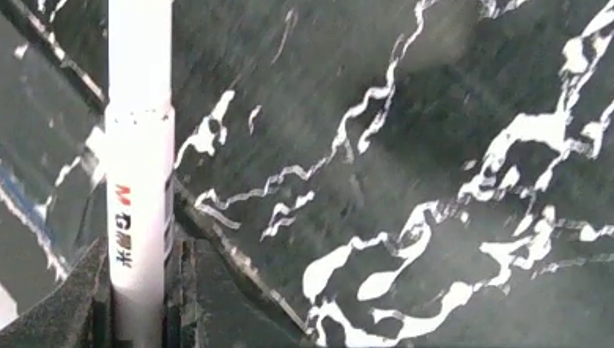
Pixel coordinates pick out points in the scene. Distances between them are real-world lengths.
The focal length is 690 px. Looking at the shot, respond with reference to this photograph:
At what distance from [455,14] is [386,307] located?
0.096 metres

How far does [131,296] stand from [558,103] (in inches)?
5.05

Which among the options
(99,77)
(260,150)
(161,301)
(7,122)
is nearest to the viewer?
(161,301)

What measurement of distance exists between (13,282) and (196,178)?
0.133 metres

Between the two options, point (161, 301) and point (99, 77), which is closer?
point (161, 301)

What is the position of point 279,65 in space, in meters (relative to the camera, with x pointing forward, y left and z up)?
(0.226, 0.010, 0.036)

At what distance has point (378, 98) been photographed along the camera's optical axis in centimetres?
21.5

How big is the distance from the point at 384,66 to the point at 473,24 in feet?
0.091

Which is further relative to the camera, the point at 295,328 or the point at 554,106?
the point at 295,328

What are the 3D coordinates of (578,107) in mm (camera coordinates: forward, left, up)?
(193, -70, 17)

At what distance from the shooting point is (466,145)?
0.208 meters

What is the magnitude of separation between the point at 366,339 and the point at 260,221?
0.054 m

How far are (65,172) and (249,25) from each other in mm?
115

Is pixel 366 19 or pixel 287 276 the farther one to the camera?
pixel 287 276

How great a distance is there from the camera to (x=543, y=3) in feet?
0.621

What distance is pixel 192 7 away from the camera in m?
0.234

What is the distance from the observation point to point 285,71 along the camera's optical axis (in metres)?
0.226

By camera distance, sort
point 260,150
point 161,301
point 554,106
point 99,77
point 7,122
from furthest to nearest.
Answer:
point 7,122 > point 99,77 > point 260,150 > point 554,106 > point 161,301

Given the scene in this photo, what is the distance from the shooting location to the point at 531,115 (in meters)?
0.198

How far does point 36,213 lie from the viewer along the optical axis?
0.984 ft

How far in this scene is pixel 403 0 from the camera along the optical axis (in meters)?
0.204

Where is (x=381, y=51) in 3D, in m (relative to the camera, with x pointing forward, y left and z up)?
(0.210, -0.021, 0.037)

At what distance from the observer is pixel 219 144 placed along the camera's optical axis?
244 millimetres
